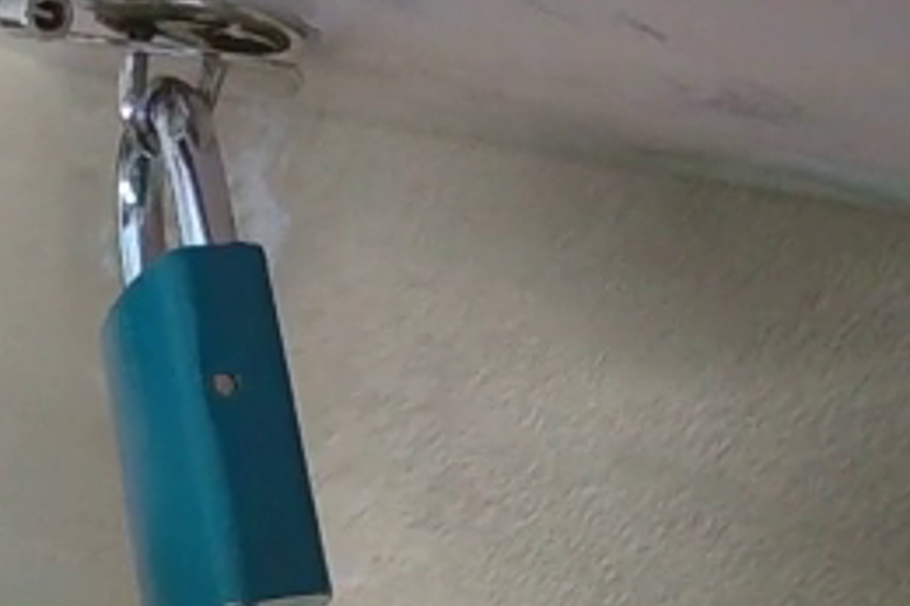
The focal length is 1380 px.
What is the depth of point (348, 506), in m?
0.159
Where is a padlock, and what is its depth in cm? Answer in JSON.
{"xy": [225, 527], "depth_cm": 8.8}
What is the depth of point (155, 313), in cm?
9.4
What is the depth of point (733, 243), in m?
0.129
